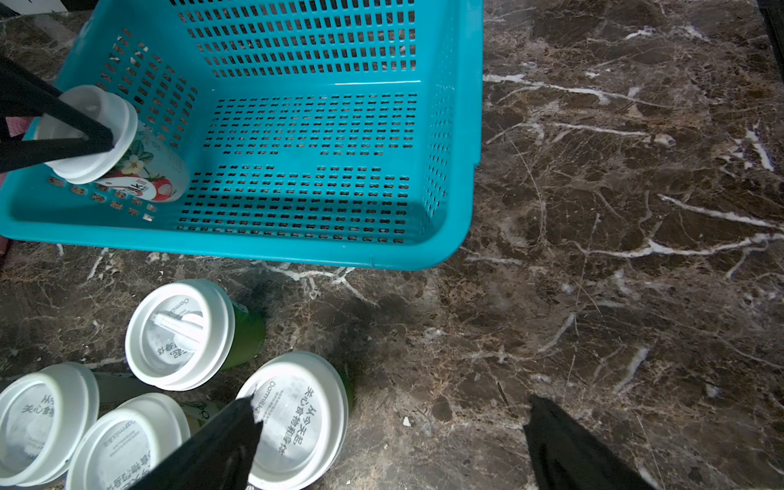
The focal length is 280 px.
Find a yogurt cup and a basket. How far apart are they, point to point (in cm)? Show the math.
Yogurt cup: pixel (194, 334), depth ≈ 19.4 cm
Basket: pixel (314, 104), depth ≈ 32.5 cm
Gap in the image plane ≈ 22.2 cm
Depth gap = 32.5 - 19.4 = 13.1 cm
Straight-line distance = sqrt(gap in the image plane^2 + depth gap^2) = sqrt(22.2^2 + 13.1^2) = 25.8 cm
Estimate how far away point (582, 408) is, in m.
0.208
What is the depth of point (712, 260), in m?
0.223
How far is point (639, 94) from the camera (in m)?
0.274
